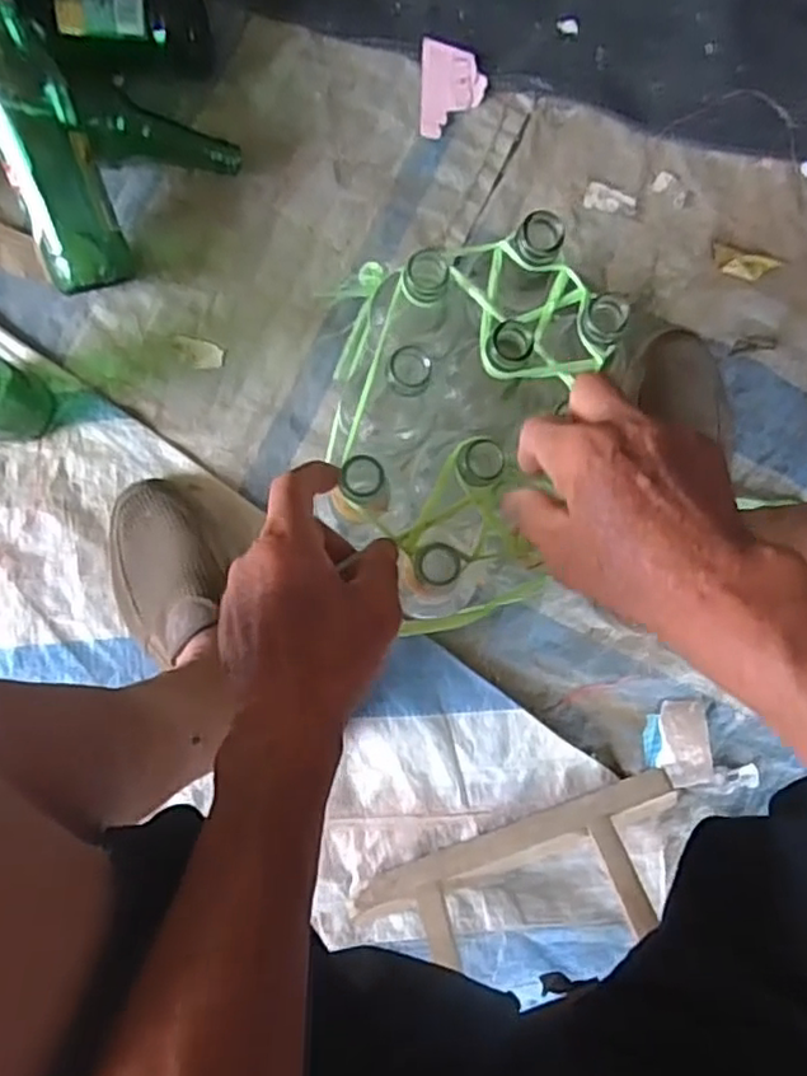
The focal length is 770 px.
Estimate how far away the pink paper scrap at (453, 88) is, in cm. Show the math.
Edge pixels: (438, 40), (435, 140)
Real span ≈ 9.1 cm
Apparent span = sqrt((438 - 435)^2 + (140 - 40)^2) = 100 px
Depth = focal length * real span / apparent span = 770 * 9.1 / 100 = 70.1 cm
